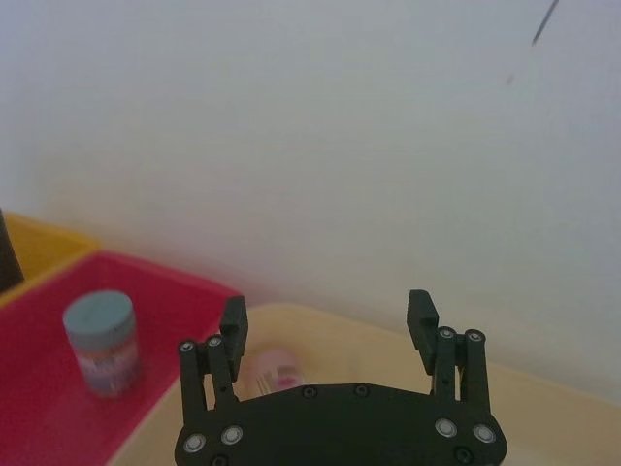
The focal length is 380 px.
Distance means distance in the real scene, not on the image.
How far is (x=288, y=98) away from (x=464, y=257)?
0.598 ft

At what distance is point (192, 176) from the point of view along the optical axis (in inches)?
14.18

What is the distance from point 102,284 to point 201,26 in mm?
263

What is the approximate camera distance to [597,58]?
20.7cm

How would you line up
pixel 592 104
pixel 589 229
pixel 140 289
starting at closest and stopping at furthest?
1. pixel 592 104
2. pixel 589 229
3. pixel 140 289

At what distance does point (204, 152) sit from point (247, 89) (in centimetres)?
7.6

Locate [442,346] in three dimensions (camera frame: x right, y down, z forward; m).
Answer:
(0.049, 0.043, 0.144)

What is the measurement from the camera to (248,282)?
15.47 inches

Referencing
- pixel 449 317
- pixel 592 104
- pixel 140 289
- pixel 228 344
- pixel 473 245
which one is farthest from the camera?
pixel 140 289

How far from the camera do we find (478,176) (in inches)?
10.35

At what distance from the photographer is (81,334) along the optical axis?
0.27 metres

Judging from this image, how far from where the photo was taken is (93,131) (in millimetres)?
382

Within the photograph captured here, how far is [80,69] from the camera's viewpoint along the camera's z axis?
1.157 feet

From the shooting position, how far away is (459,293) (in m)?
0.31

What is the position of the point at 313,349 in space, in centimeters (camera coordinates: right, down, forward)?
(0.1, 10.0, 32.9)

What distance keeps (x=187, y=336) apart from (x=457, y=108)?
1.015ft

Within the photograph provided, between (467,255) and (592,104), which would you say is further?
(467,255)

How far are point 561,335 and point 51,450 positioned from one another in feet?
1.28

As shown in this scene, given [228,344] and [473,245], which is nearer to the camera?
[228,344]

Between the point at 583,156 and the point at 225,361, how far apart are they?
239 millimetres

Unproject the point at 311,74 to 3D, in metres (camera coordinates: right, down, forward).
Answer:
(0.000, -0.114, 0.273)

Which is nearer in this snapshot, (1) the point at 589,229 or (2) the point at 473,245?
(1) the point at 589,229

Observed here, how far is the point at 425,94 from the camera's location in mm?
251
